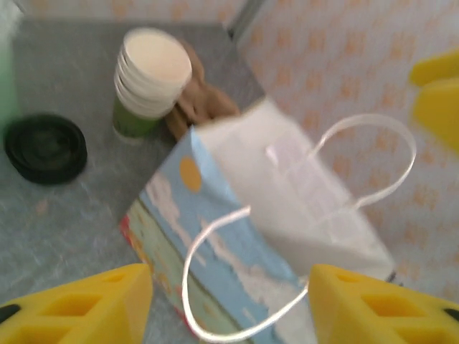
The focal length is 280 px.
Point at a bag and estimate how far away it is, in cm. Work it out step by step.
Location: (254, 159)
Edge pixels: (133, 206), (379, 241)
Apparent size = √((379 − 133)² + (241 − 206)²) = 248 px
Real size ≈ 27.3 cm
Depth = focal length × real size / apparent size = 280 × 27.3 / 248 = 30.8 cm
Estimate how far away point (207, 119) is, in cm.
51.8
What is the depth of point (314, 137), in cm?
74.2
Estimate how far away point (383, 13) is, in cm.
54.9
